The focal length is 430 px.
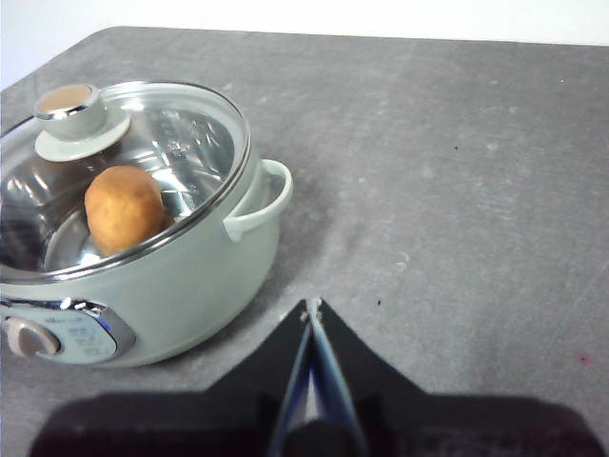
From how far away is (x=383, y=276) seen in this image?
1.313 feet

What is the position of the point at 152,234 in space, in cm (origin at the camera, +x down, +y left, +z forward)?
(0.7, 13.8, 37.1)

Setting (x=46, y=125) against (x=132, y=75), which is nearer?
(x=46, y=125)

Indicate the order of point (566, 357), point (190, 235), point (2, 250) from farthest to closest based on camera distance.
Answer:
point (2, 250) > point (566, 357) > point (190, 235)

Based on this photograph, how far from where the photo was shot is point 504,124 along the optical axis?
1.744 ft

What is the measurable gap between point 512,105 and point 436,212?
222 mm

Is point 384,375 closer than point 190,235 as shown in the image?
Yes

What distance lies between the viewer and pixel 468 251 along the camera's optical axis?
0.406 metres

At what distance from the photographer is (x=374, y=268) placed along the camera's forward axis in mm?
408

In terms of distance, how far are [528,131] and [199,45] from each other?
0.612m

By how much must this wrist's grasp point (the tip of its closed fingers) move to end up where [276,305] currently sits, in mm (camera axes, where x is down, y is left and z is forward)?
(46, 33, 260)

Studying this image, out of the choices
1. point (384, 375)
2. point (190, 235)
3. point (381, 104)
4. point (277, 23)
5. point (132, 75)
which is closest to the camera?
point (384, 375)

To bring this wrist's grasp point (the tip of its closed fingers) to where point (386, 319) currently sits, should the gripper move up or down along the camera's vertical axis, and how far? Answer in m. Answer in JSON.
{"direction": "down", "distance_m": 0.053}

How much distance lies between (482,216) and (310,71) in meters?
0.392

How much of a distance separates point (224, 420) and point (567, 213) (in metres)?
0.454

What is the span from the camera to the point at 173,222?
42.8 cm

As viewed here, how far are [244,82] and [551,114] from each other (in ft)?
1.467

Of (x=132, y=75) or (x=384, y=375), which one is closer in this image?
(x=384, y=375)

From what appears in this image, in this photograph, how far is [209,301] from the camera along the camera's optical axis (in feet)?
1.069

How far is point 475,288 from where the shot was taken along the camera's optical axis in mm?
379

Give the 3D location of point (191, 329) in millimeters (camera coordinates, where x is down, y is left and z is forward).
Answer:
(79, 93, 331)

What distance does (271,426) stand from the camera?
0.225ft

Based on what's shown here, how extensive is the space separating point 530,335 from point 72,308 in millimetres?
335

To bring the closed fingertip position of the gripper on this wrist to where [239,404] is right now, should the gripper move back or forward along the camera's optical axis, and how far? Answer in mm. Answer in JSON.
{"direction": "back", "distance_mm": 78}

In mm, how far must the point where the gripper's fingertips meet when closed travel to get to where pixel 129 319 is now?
209

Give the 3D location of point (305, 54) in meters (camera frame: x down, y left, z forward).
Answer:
(-0.295, 0.011, 0.734)

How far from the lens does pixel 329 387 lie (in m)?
0.096
